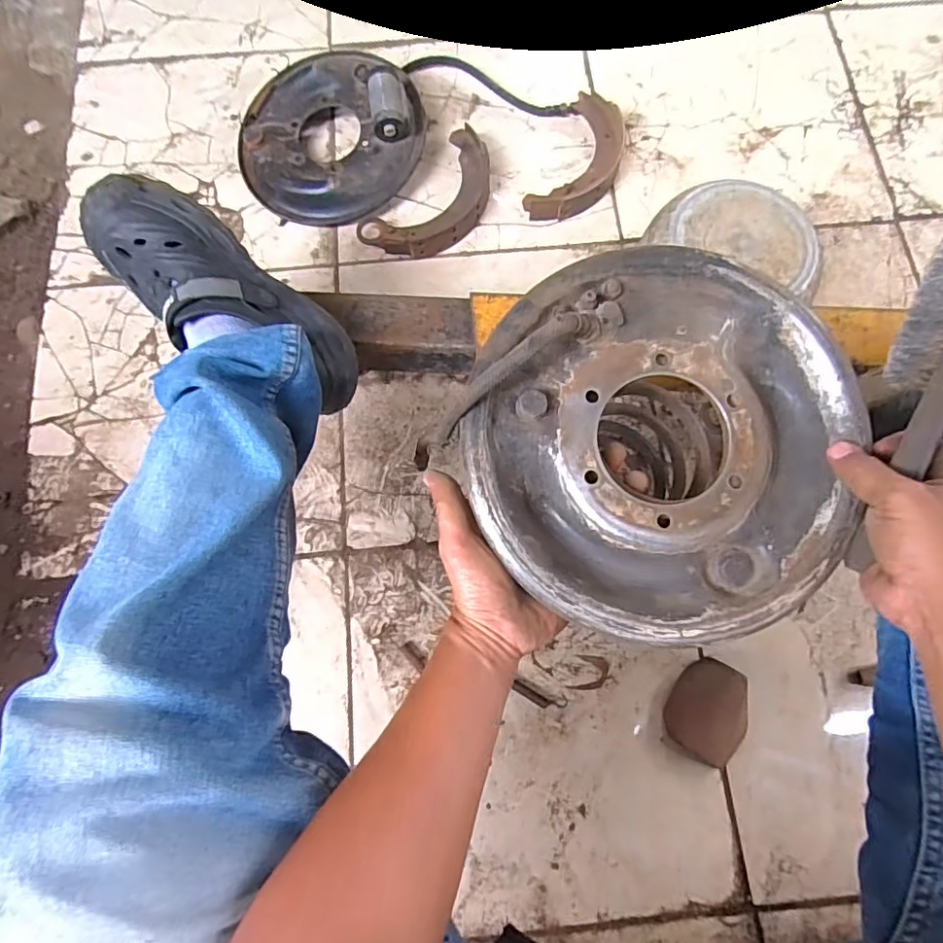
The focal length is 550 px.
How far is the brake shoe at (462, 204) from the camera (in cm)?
77.8
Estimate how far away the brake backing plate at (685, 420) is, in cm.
36.9
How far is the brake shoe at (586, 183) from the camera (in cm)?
79.4
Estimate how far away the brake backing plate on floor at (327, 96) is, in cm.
77.6
